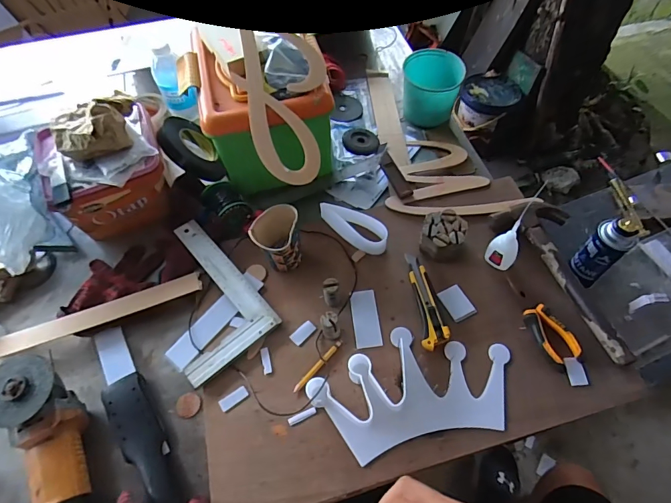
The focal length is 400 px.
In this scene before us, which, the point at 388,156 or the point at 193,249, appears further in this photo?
the point at 388,156

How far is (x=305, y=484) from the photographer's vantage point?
1.644ft

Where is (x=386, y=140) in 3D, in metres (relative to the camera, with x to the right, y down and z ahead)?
(0.106, -0.230, 0.830)

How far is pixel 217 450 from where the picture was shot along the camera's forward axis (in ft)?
1.760

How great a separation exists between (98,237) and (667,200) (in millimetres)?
1195

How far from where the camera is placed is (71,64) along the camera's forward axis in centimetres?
105.8

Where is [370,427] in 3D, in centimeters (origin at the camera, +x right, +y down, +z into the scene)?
(4.7, 23.3, 53.2)

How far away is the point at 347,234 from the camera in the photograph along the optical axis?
0.683 metres

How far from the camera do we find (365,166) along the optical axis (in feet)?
2.551

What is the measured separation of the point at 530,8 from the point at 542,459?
1.432m

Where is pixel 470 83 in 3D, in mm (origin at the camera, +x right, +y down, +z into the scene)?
(501, -620, 1471)

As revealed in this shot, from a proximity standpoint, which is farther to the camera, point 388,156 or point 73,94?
point 73,94

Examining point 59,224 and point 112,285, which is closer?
point 112,285

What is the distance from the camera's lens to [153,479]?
510 mm

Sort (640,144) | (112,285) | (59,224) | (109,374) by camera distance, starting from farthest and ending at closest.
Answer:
1. (640,144)
2. (59,224)
3. (112,285)
4. (109,374)

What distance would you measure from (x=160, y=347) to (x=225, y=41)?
0.501m

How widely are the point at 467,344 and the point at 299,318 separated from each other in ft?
0.835

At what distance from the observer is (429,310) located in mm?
603

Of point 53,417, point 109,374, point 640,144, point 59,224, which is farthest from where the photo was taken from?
point 640,144

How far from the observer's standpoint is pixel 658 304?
631 millimetres

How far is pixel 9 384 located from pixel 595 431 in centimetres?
133.6

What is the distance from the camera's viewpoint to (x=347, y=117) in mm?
874

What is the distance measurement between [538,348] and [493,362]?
0.232 feet
